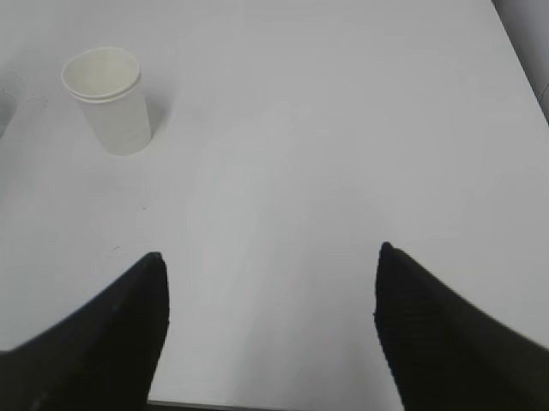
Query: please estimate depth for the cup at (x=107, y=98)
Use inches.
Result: 15.0 in
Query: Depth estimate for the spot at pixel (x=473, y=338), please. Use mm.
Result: 75 mm
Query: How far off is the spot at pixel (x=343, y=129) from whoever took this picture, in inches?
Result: 18.8 in
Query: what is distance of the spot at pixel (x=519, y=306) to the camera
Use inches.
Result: 13.9 in
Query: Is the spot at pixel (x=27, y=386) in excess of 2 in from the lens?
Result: yes
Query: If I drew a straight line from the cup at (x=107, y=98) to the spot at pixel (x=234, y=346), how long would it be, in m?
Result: 0.242 m
